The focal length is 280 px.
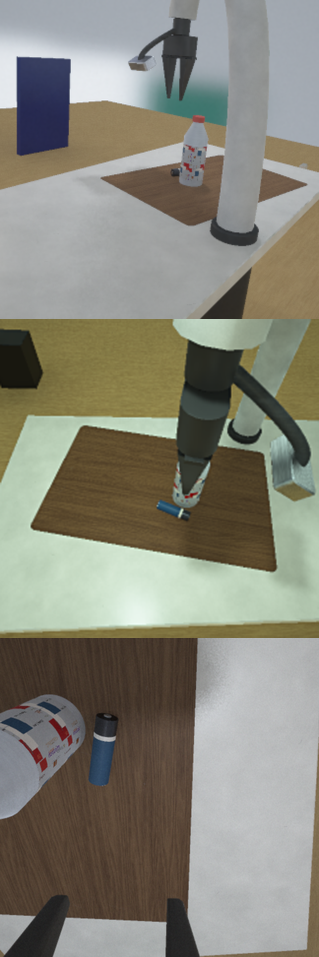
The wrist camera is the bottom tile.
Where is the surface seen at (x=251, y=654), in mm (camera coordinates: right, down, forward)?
(78, -122, 237)

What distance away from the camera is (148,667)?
24.9 centimetres

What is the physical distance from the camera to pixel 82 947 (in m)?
0.481

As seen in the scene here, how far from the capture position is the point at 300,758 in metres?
0.279

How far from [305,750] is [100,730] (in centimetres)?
20.1

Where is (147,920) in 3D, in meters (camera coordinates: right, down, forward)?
(-0.018, 0.187, 0.428)

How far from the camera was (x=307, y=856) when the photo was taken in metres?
0.343

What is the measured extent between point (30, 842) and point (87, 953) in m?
0.248

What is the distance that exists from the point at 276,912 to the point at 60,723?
37.5 cm

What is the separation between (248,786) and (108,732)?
6.16 inches

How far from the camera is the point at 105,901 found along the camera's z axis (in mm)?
414

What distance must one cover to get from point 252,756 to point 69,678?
191 millimetres

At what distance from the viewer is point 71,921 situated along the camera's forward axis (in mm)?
446

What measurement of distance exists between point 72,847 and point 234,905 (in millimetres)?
239

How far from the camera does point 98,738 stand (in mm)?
265

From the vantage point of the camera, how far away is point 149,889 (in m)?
0.394

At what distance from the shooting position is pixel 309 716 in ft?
0.847

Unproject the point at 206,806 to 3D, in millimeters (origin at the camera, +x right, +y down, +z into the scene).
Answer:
(54, 10, 318)
